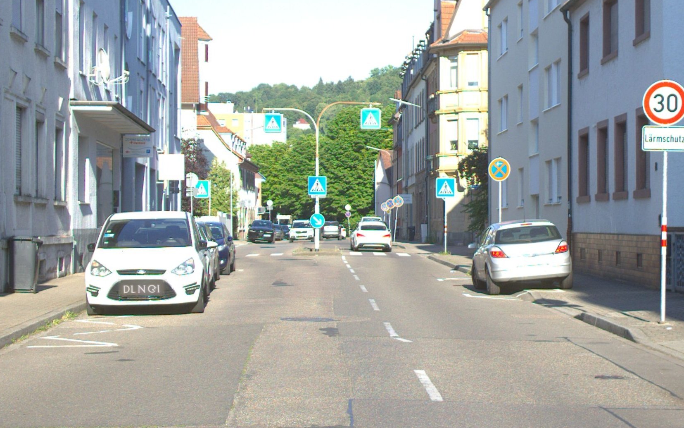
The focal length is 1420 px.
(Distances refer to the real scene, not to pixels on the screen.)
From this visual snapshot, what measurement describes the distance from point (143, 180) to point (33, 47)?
1945cm

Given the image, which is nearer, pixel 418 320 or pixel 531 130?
pixel 418 320

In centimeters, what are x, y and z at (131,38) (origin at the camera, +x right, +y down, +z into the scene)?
(-649, -538, 4390)

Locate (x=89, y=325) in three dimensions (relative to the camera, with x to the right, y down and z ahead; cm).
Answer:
(-355, 156, 1999)

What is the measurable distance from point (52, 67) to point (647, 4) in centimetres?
1267

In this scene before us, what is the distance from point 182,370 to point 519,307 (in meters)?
11.6

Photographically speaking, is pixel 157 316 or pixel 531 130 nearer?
pixel 157 316

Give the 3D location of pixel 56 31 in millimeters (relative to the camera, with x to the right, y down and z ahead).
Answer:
(-6239, -3958, 30987)

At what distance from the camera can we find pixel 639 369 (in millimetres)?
14738

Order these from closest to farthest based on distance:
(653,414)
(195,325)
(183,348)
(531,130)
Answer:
(653,414), (183,348), (195,325), (531,130)

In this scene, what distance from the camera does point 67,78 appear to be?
3236 centimetres

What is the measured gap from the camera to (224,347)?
16178mm

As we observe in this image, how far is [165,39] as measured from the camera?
177ft

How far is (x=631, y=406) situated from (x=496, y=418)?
5.35 ft

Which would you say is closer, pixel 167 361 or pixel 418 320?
pixel 167 361

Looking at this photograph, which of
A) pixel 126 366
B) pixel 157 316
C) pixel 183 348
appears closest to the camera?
pixel 126 366

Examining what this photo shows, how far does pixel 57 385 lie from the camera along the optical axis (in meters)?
12.7

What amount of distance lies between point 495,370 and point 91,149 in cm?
2412

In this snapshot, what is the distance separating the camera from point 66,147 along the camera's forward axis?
106 feet

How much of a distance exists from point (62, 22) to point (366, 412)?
22.6m

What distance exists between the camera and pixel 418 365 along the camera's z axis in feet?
46.9

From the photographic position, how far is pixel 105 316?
21848 mm

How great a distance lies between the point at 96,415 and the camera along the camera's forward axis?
10.6m
